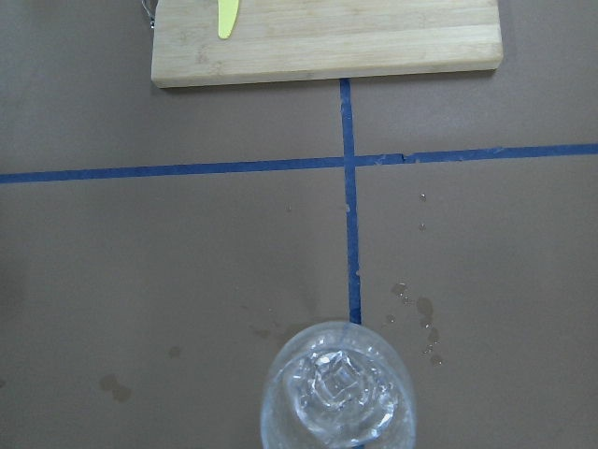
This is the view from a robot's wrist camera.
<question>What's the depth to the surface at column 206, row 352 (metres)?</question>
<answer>0.382m</answer>
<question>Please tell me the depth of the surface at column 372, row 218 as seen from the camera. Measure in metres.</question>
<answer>0.391m</answer>
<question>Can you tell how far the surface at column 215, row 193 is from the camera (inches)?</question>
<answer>16.1in</answer>
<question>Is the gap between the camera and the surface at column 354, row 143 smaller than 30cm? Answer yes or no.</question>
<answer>No</answer>
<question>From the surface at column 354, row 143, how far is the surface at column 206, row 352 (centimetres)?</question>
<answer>23.2cm</answer>
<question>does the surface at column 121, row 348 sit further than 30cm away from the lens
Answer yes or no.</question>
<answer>Yes</answer>
